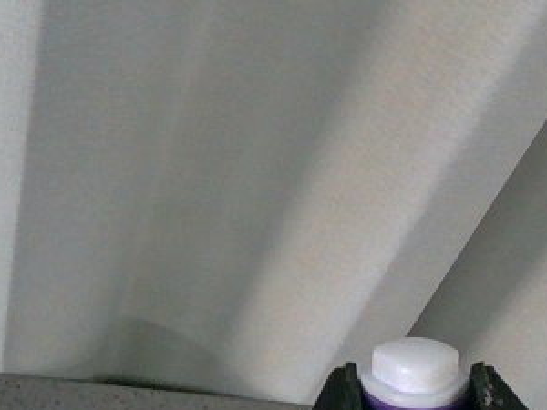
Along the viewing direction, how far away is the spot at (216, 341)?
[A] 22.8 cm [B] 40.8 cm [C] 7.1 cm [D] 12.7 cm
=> B
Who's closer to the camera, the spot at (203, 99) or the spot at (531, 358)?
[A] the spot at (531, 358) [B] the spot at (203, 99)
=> B
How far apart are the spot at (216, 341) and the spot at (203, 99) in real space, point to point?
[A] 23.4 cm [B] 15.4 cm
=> B
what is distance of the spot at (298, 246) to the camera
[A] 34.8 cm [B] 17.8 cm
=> A
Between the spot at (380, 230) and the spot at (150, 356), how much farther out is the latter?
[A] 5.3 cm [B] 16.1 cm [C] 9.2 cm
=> C
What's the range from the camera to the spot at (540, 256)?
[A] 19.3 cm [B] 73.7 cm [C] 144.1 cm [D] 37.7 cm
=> D
